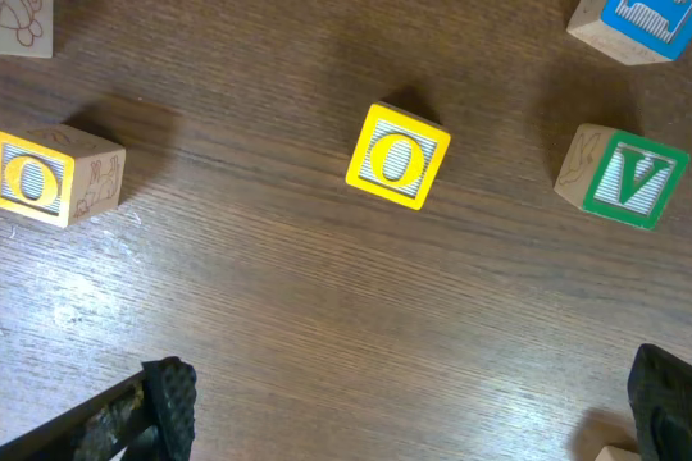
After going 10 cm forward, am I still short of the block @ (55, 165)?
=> nope
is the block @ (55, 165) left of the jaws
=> yep
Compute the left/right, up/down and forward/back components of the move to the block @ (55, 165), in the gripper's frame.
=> left 12.7 cm, up 2.7 cm and forward 7.7 cm
